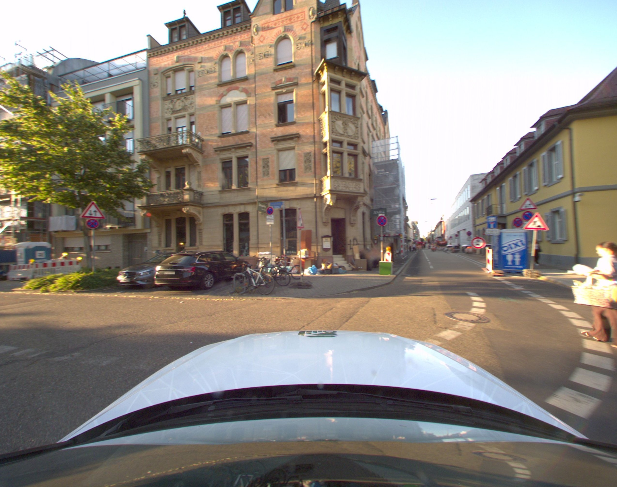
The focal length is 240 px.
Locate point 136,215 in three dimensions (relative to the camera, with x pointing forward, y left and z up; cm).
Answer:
(1775, 1273, 206)

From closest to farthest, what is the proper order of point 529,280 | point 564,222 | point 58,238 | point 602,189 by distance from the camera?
point 529,280 < point 602,189 < point 564,222 < point 58,238

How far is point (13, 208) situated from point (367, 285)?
2820cm

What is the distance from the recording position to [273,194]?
14935 millimetres

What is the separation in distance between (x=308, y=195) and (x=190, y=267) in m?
7.87

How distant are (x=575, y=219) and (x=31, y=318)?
2170 centimetres

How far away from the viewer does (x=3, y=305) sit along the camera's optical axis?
306 inches

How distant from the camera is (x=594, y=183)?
11460mm

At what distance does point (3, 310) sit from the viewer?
7.16 metres

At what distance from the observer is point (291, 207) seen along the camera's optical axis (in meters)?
14.5

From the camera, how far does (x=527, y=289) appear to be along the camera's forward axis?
772cm

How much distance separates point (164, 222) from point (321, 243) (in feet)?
39.3

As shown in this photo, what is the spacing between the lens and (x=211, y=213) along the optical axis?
53.6ft

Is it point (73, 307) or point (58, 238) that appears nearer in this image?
point (73, 307)

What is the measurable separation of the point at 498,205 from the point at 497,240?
57.4ft

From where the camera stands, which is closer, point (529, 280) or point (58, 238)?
point (529, 280)

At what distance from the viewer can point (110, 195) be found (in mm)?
11089

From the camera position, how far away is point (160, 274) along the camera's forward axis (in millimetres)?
8532

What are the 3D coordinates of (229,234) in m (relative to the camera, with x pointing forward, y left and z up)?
(19.42, 6.46, 0.70)

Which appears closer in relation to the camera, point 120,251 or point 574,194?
point 574,194

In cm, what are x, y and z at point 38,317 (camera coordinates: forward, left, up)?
(599, 664, -180)

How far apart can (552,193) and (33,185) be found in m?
25.9

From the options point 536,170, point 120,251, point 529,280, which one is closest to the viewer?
point 529,280
